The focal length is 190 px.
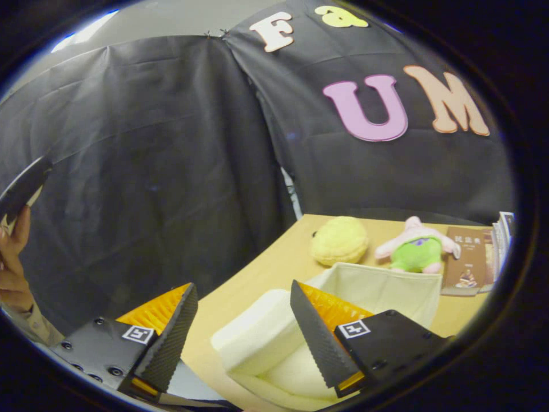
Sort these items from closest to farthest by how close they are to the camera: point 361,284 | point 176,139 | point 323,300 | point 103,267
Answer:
point 323,300 < point 361,284 < point 103,267 < point 176,139

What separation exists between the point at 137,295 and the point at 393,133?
1.116 meters

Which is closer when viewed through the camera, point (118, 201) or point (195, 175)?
point (118, 201)

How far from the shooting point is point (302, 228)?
2.467 feet

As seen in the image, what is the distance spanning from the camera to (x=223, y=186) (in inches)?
26.14

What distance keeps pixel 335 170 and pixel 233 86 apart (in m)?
0.643

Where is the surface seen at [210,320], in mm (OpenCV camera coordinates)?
(-163, 365, 407)

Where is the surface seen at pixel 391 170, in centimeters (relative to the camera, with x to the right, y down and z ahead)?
(47.5, -16.5, 63.5)

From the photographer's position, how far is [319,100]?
0.670 meters

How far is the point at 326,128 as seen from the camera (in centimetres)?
72.3

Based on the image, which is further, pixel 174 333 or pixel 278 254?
pixel 278 254

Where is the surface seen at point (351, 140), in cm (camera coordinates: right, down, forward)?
(32.7, -30.6, 68.5)

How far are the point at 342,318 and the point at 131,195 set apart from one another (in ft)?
1.924

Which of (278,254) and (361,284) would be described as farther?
(278,254)

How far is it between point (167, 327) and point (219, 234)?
1.993 feet

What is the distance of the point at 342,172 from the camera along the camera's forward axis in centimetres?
77.8

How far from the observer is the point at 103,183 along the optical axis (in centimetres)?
36.8

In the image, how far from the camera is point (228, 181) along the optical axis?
0.679m

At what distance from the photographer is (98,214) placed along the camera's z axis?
356mm

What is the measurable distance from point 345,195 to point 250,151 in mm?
477

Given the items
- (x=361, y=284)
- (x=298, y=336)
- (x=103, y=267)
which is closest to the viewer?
(x=298, y=336)

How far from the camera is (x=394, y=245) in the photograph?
1.314 feet

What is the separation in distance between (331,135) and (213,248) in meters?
0.705
